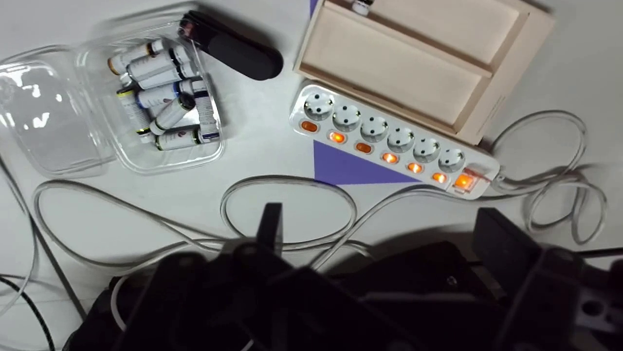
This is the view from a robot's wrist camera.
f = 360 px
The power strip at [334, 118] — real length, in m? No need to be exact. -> 0.31 m.
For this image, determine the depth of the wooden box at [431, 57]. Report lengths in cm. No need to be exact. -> 48 cm.
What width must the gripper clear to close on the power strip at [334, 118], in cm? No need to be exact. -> 7 cm.
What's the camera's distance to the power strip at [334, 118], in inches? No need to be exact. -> 20 in.
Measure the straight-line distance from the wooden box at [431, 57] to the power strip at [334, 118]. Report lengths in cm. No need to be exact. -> 15 cm.
